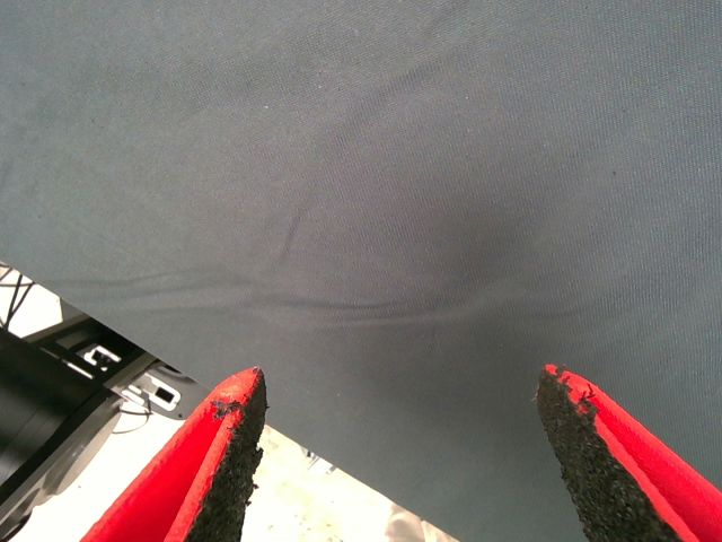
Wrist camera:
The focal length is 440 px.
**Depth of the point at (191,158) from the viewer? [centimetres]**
17.8 centimetres

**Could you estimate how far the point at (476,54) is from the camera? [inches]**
6.1 inches

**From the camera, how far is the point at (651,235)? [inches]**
6.7 inches

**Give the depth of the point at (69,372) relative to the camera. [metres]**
0.474 metres

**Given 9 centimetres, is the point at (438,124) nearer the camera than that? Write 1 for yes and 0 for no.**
0

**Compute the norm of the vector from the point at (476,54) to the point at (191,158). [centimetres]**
11.8 centimetres

